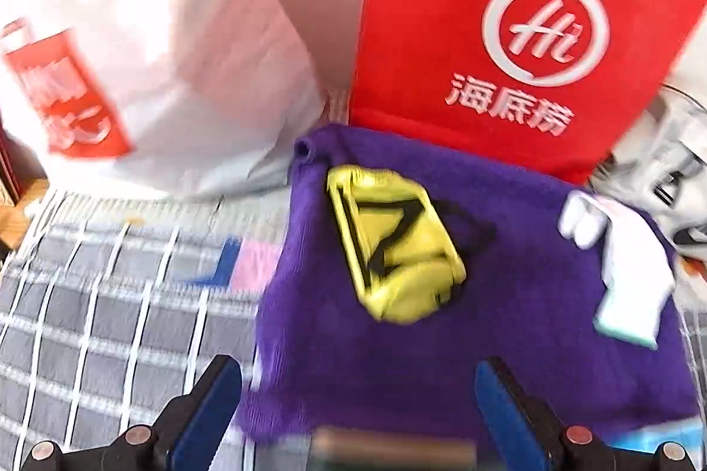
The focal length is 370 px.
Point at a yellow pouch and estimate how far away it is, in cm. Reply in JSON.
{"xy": [405, 263], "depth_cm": 21.9}
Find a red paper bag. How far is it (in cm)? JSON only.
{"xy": [530, 9], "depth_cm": 16.0}
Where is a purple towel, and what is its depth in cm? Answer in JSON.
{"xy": [335, 365], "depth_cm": 20.2}
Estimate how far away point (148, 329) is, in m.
0.21
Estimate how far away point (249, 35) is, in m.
0.16
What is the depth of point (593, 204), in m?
0.25
